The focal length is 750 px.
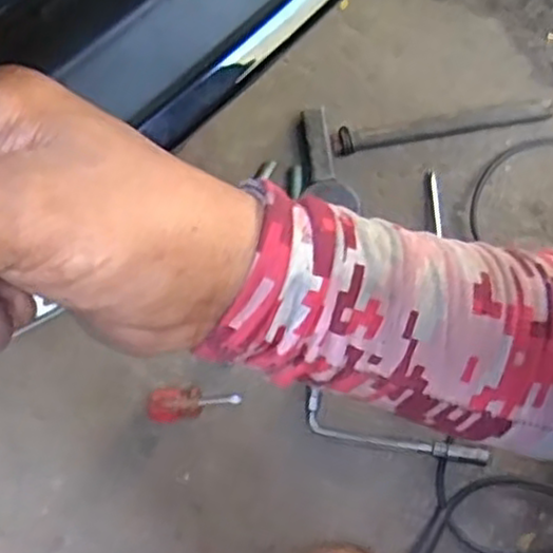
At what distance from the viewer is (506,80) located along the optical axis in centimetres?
76.0

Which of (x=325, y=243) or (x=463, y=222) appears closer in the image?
(x=325, y=243)

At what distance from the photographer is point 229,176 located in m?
0.779

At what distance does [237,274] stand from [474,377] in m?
0.101

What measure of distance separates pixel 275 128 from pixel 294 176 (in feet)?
0.231

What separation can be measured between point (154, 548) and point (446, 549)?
246 mm

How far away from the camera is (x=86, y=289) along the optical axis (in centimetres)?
20.7

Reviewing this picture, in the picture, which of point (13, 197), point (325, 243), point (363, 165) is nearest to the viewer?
point (13, 197)

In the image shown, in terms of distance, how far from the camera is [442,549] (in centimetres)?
64.8

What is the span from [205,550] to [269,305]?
1.657 feet

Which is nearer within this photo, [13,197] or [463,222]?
[13,197]

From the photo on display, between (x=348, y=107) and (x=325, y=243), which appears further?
(x=348, y=107)

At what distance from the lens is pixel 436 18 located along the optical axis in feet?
2.565

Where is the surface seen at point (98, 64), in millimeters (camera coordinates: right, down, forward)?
(-69, -84, 300)

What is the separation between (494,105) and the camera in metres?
0.749

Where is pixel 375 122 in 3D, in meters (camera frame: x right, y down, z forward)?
(0.104, -0.162, 0.769)

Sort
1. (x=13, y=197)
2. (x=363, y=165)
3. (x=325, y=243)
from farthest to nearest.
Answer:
(x=363, y=165) → (x=325, y=243) → (x=13, y=197)

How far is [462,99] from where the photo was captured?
2.502 ft

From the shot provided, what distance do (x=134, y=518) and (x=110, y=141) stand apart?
0.537m

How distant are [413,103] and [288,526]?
425 millimetres

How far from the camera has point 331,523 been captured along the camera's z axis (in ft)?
2.207

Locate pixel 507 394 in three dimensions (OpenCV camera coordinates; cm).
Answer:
(8.6, 4.3, 27.7)

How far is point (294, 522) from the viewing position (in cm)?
67.7
